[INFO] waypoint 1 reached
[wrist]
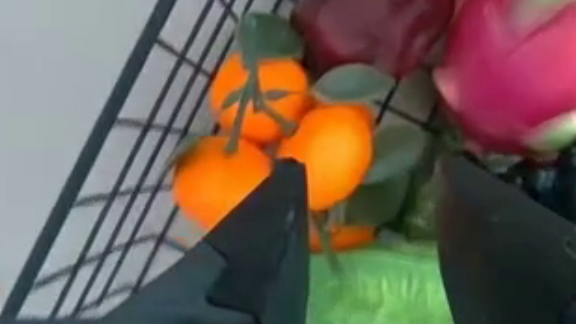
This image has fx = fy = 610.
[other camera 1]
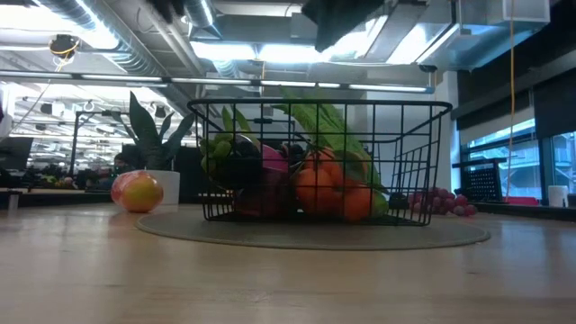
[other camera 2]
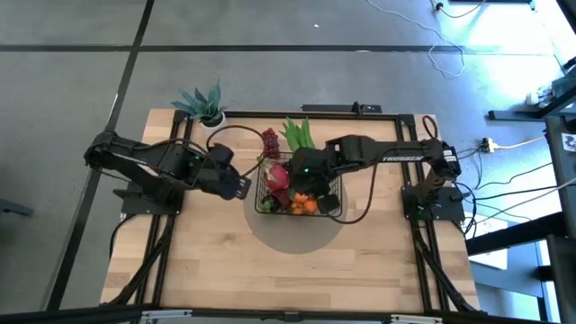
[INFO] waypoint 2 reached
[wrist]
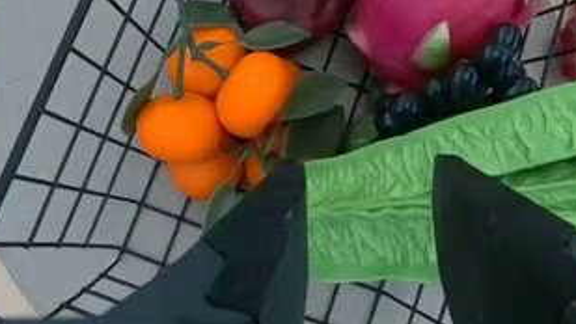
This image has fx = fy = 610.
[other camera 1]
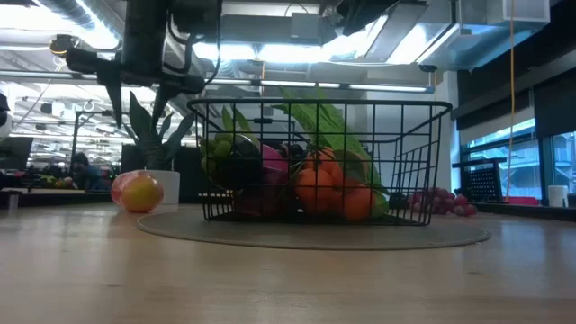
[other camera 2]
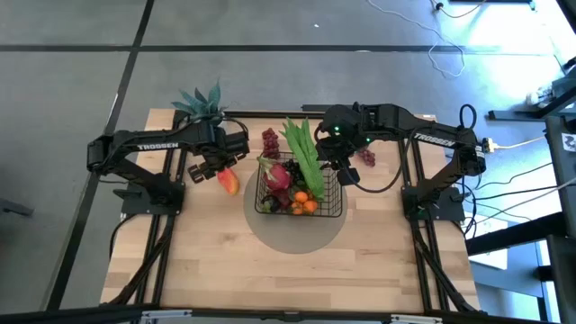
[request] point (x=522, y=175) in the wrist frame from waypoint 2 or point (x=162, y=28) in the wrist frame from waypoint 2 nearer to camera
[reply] Point (x=522, y=175) in the wrist frame from waypoint 2 is nearer.
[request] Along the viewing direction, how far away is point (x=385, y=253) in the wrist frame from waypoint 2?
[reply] About 25.9 cm from the camera.
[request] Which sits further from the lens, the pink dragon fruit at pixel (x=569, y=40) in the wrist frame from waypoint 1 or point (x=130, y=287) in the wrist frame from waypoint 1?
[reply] Point (x=130, y=287) in the wrist frame from waypoint 1 is further away.
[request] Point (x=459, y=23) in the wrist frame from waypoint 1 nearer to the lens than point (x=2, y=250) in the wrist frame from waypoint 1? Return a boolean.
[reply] true
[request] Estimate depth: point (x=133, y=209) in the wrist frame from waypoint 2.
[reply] About 36.3 cm from the camera.
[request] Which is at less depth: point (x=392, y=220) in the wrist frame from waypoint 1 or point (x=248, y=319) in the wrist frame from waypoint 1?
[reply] Looks like point (x=248, y=319) in the wrist frame from waypoint 1.
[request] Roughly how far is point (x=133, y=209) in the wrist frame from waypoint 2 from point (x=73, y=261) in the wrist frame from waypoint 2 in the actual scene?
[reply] My estimate is 4.5 cm.
